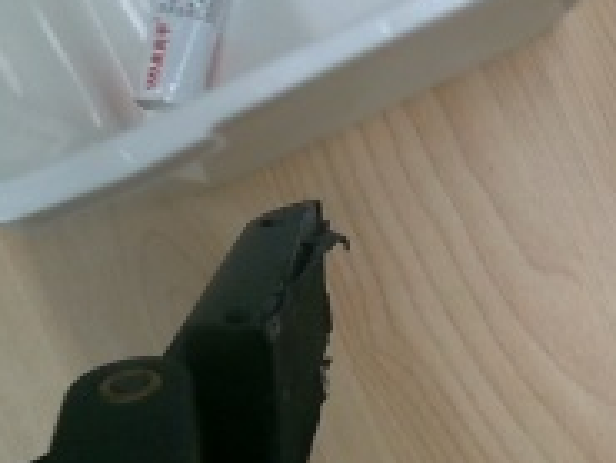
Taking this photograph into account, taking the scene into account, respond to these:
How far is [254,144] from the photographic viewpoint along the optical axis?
22.2cm

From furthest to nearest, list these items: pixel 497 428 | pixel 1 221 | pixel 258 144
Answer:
pixel 497 428 → pixel 258 144 → pixel 1 221

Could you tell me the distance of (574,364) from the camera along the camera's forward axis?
24.5 centimetres

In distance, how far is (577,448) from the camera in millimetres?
245

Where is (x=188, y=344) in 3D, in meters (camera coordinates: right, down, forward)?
(-0.012, 0.011, 0.076)

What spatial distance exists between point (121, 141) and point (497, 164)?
151 mm

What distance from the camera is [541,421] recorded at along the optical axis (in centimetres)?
24.6

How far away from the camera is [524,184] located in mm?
247

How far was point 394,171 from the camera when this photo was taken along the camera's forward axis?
252 mm

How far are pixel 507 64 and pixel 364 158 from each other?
0.198ft

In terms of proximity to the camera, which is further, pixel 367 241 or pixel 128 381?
pixel 367 241

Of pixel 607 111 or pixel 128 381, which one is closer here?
pixel 128 381

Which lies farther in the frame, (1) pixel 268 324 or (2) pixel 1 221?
(2) pixel 1 221

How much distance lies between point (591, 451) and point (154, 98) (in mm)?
196

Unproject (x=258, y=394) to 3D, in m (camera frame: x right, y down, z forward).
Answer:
(-0.005, 0.017, 0.076)

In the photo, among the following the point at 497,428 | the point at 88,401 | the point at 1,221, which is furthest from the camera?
the point at 497,428

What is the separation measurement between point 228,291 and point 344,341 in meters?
0.176

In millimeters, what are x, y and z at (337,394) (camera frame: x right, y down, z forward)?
(11, 57, 254)

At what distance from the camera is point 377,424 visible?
25.3 centimetres

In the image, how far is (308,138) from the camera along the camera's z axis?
9.66 inches

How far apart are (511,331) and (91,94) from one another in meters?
0.166

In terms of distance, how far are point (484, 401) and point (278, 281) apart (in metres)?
0.186

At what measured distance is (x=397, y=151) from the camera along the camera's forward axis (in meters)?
0.252
